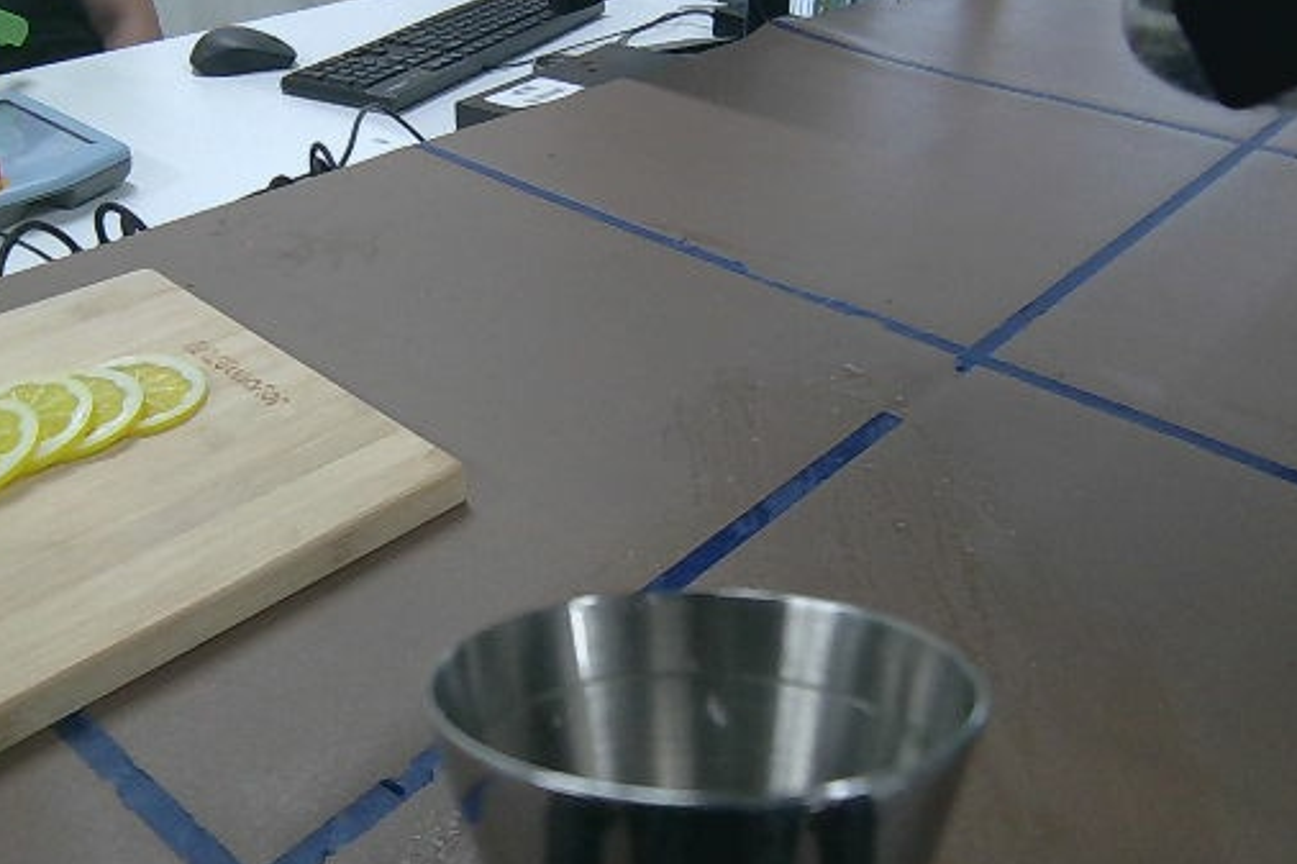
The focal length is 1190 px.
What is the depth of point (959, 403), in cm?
51.7
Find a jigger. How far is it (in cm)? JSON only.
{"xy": [631, 729], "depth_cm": 14.2}
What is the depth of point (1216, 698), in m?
0.370
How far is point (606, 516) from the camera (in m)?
0.446
